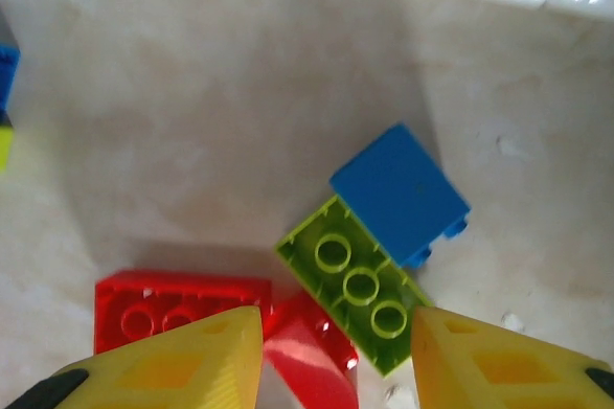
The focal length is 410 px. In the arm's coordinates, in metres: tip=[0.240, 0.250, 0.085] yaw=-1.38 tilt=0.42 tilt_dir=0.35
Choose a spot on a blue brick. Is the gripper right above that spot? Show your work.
Blue brick: pixel (393, 187)
Spot straight below the gripper: (346, 262)
Gap right in the picture ≈ 0.017 m
Gap up in the picture ≈ 0.028 m
Picture right, in the arm's axes = (cos(yaw), sin(yaw)) = (cos(-1.38), sin(-1.38)) = (0.190, -0.982)
Picture up, in the arm's axes = (-sin(yaw), cos(yaw)) = (0.982, 0.190)
Move = gap right × picture right + gap up × picture up = 0.017 × (0.190, -0.982) + 0.028 × (0.982, 0.190) = (0.031, -0.011) m
New position = tip + move = (0.240, 0.250) + (0.031, -0.011) = (0.271, 0.239) m
Distance to move = √(0.031² + (-0.011)²) = 0.033 m
Lined up (within 0.02 m)? 0.033 ≥ 0.02, so no
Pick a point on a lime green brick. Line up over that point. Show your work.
Lime green brick: pixel (368, 295)
Spot straight below the gripper: (346, 262)
Gap right in the picture ≈ 0.008 m
Gap up in the picture ≈ -0.012 m
Picture right, in the arm's axes = (cos(yaw), sin(yaw)) = (cos(-1.38), sin(-1.38)) = (0.190, -0.982)
Picture up, in the arm's axes = (-sin(yaw), cos(yaw)) = (0.982, 0.190)
Move = gap right × picture right + gap up × picture up = 0.008 × (0.190, -0.982) + (-0.012) × (0.982, 0.190) = (-0.010, -0.010) m
New position = tip + move = (0.240, 0.250) + (-0.010, -0.010) = (0.230, 0.240) m
Distance to move = √((-0.010)² + (-0.010)²) = 0.014 m
Lined up to begin with (within 0.02 m)? 0.014 < 0.02, so yes
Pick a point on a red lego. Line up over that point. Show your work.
Red lego: pixel (140, 303)
Spot straight below the gripper: (346, 262)
Gap right in the picture ≈ -0.076 m
Gap up in the picture ≈ -0.016 m
Picture right, in the arm's axes = (cos(yaw), sin(yaw)) = (cos(-1.38), sin(-1.38)) = (0.190, -0.982)
Picture up, in the arm's axes = (-sin(yaw), cos(yaw)) = (0.982, 0.190)
Move = gap right × picture right + gap up × picture up = -0.076 × (0.190, -0.982) + (-0.016) × (0.982, 0.190) = (-0.030, 0.072) m
New position = tip + move = (0.240, 0.250) + (-0.030, 0.072) = (0.210, 0.322) m
Distance to move = √((-0.030)² + 0.072²) = 0.078 m
Lined up to begin with (within 0.02 m)? 0.078 ≥ 0.02, so no
